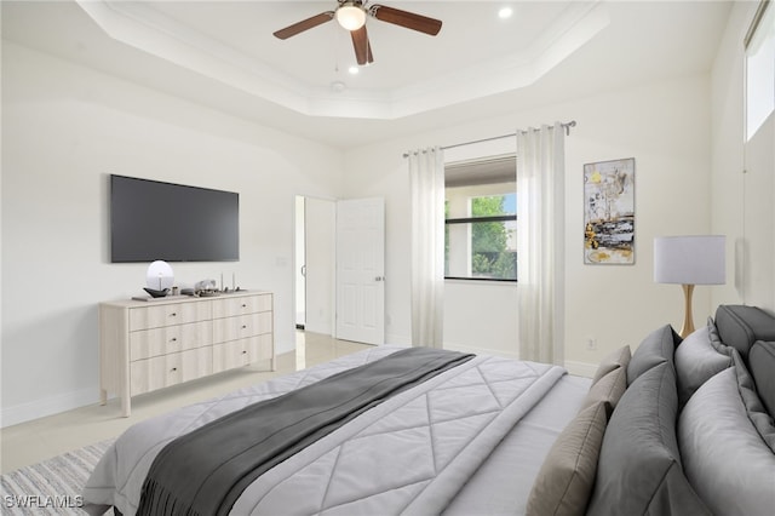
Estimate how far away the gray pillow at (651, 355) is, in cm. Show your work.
Edge pixels: (627, 366), (681, 339)
True span ≈ 22.9 cm
Span in the image = √((681 − 627)² + (366 − 339)²) = 60 px
Focal length ≈ 410 px
Distance from the camera = focal length × true span / span in the image = 410 × 22.9 / 60 = 156.5 cm
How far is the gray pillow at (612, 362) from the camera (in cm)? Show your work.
Edge pixels: (593, 376), (631, 354)
True span ≈ 17.9 cm
Span in the image = √((631 − 593)² + (376 − 354)²) = 44 px
Distance from the camera = focal length × true span / span in the image = 410 × 17.9 / 44 = 166.8 cm
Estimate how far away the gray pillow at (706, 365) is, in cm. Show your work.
Edge pixels: (678, 399), (730, 356)
True span ≈ 22.3 cm
Span in the image = √((730 − 678)² + (399 − 356)²) = 67 px
Distance from the camera = focal length × true span / span in the image = 410 × 22.3 / 67 = 136.5 cm
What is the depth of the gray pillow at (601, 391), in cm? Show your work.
Edge pixels: (623, 367), (582, 410)
True span ≈ 19.7 cm
Span in the image = √((623 − 582)² + (410 − 367)²) = 59 px
Distance from the camera = focal length × true span / span in the image = 410 × 19.7 / 59 = 136.9 cm
